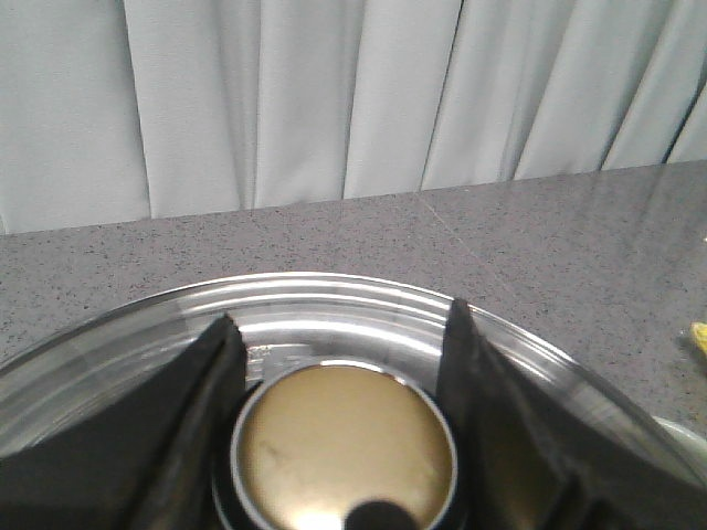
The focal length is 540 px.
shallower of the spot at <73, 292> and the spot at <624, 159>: the spot at <73, 292>
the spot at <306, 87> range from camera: 49 cm
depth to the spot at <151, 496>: 7 cm
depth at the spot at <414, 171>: 59 cm
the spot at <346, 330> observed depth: 22 cm
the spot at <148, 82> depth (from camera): 42 cm
